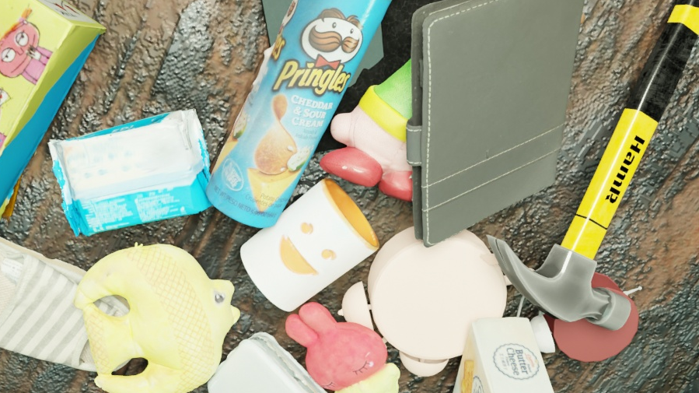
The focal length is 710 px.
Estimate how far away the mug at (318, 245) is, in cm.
67.1
